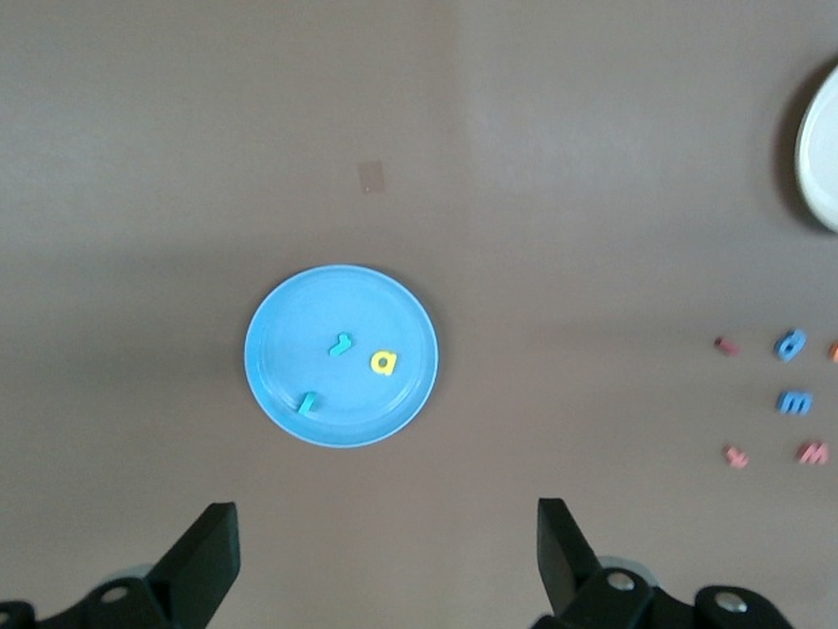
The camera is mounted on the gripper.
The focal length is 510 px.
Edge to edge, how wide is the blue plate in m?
About 0.197 meters.
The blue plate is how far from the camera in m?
About 0.539 meters.
